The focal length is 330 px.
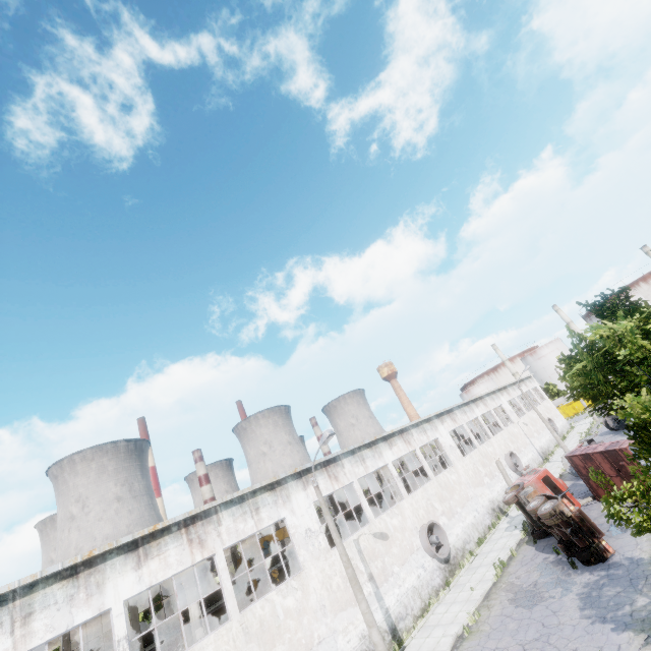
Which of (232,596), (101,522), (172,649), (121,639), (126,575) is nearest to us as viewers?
(121,639)

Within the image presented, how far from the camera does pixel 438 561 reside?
22000 mm

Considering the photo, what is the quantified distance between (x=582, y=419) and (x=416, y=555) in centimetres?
5215

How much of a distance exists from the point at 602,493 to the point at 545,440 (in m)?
26.0

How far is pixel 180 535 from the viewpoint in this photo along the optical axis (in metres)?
14.7

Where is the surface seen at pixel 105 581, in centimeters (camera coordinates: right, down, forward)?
(-846, 983, 1251)

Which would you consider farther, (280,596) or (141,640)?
(141,640)

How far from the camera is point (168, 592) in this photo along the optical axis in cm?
7362

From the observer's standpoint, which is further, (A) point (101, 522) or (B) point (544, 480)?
(A) point (101, 522)

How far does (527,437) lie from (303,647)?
37.7 meters

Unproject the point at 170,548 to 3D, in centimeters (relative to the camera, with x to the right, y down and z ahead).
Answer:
(-678, 976, 1423)

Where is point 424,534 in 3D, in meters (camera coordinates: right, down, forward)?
(6.73, 14.18, 22.08)

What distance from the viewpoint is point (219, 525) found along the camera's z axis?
15.8 metres

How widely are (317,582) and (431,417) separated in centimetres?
1899

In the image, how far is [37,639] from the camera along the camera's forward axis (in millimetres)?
10812

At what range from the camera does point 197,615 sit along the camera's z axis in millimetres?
15625

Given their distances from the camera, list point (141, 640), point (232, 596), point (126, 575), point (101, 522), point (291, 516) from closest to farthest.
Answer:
point (126, 575), point (232, 596), point (291, 516), point (141, 640), point (101, 522)

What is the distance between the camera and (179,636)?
25906mm

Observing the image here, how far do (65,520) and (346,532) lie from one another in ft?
262

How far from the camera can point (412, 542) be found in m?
21.7

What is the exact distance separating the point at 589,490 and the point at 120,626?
1183 inches

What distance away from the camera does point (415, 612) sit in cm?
1889

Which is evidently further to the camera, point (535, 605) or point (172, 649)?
point (172, 649)
